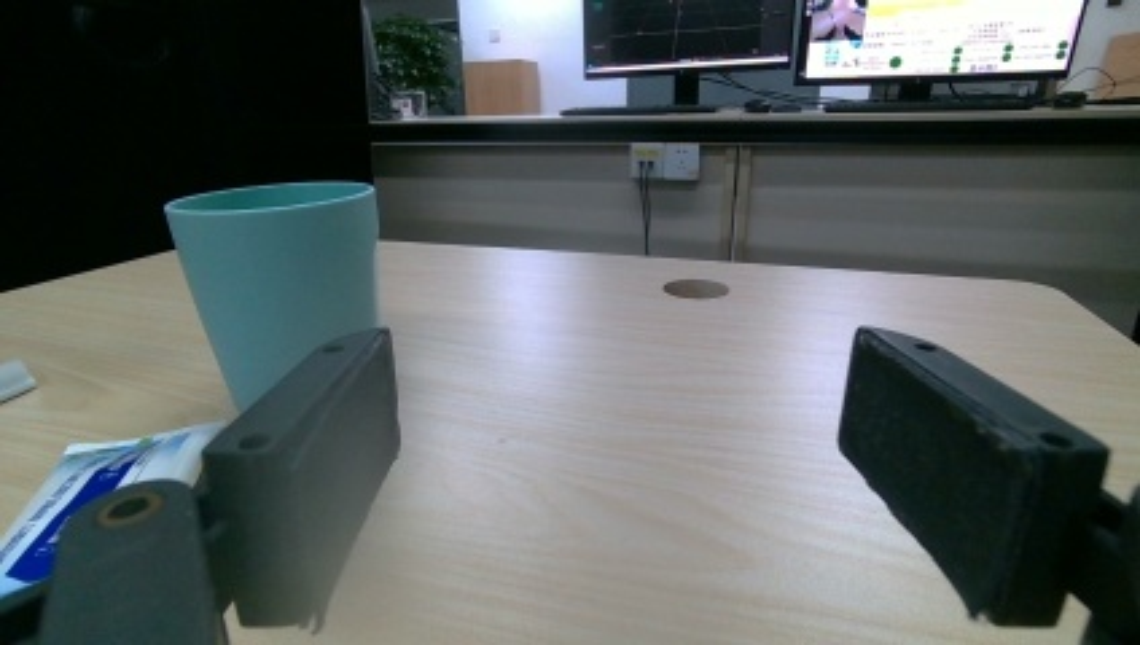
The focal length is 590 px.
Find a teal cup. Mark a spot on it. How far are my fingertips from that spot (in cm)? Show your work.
Where the fingertips would meet: pixel (615, 356), depth ≈ 11.2 cm
Teal cup: pixel (275, 243), depth ≈ 22.7 cm
Ahead = object depth − fingertip depth = 22.7 − 11.2 = 11.5 cm
Right of the fingertips ≈ -12.3 cm
Down from the fingertips ≈ -3.7 cm
Straight-line distance = √(ahead² + right² + down²) = √(11.5² + (-12.3)² + (-3.7)²) = 17.2 cm
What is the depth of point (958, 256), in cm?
131.2
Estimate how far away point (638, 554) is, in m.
0.186
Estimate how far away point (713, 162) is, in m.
1.397
